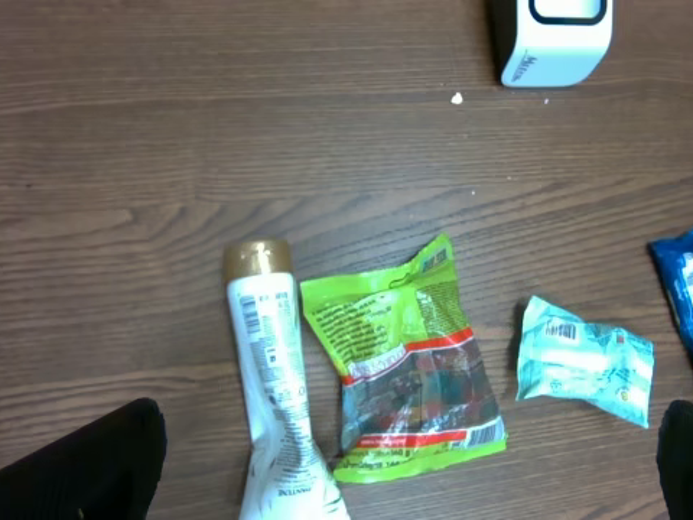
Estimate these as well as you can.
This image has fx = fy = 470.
(1) lateral delta fingertips to the blue pack
In centimeters, please.
Solution: Right by 25.5 centimetres.
(2) How far is it from the fingertips to the green packet at pixel 423,423 in centimeters?
Solution: 26.4 centimetres.
(3) Left of the end effector or right of it, where's the tube?
Solution: Left.
(4) Let me know the depth of the blue pack. In centimeters, please.
Solution: 41.7 centimetres.
